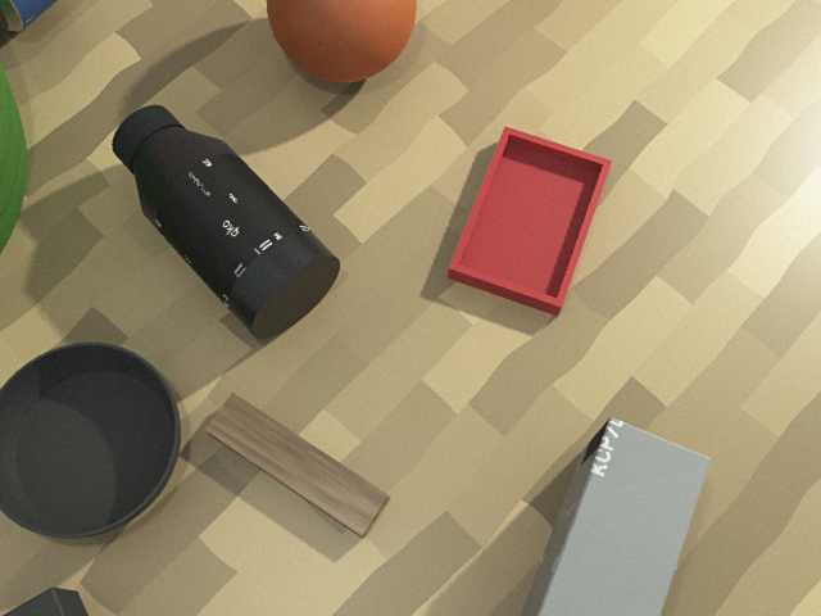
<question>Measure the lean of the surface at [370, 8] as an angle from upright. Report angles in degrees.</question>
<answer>42</answer>
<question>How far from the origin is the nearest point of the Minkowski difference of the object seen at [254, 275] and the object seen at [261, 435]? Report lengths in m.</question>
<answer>0.024</answer>
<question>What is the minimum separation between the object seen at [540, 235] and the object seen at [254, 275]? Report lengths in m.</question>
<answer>0.046</answer>
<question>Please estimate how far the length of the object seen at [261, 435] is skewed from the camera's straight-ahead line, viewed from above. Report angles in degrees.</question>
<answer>57</answer>
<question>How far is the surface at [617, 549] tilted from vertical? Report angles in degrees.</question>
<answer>90</answer>
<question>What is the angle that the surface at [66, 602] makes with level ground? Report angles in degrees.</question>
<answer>89</answer>
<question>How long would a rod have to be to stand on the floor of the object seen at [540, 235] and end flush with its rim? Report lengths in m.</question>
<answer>0.008</answer>
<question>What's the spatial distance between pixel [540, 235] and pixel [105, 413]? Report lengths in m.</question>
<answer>0.198</answer>
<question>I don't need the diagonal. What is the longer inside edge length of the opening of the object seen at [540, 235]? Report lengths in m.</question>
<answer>0.068</answer>
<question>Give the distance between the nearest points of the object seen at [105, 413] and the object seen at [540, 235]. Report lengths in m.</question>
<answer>0.124</answer>
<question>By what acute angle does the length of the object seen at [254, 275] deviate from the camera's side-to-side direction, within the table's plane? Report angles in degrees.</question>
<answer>47</answer>
